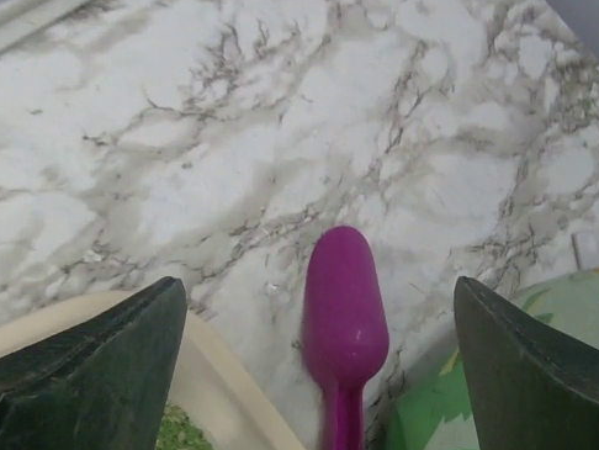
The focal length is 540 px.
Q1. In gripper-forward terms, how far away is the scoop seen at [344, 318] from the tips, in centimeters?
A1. About 10.1 centimetres

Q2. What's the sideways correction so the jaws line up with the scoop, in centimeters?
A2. 0.8 centimetres right

